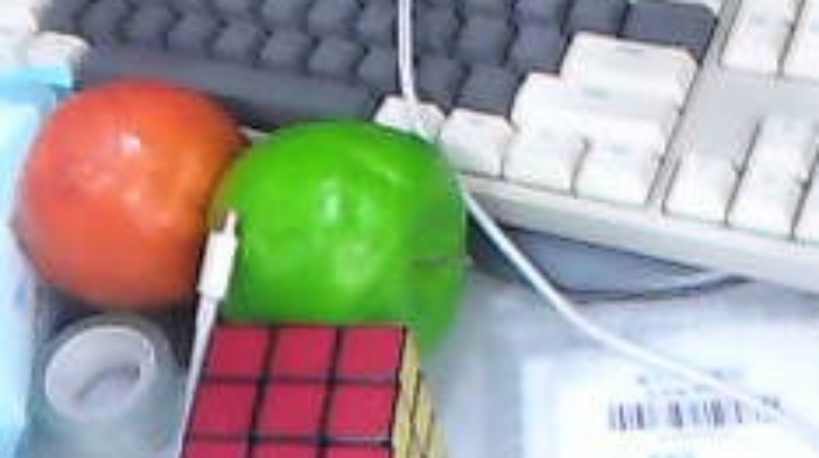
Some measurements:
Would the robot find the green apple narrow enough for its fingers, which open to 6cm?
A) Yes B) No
B
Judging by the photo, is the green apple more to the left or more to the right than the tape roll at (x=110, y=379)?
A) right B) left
A
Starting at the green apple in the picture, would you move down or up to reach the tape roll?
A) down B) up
A
